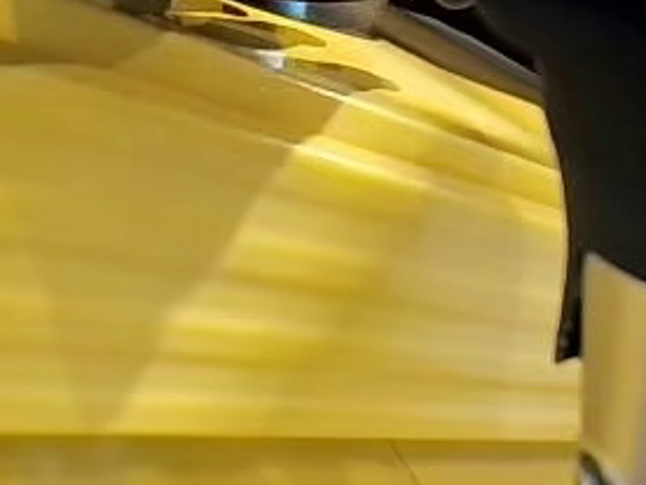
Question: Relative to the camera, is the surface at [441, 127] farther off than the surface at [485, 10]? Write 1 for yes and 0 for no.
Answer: 1

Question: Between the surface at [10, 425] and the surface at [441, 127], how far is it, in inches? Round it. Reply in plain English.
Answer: Looks like 3 inches.

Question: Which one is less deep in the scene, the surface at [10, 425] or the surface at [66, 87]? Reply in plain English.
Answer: The surface at [66, 87] sits closer.

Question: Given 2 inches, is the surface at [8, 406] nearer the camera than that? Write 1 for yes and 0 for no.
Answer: 0

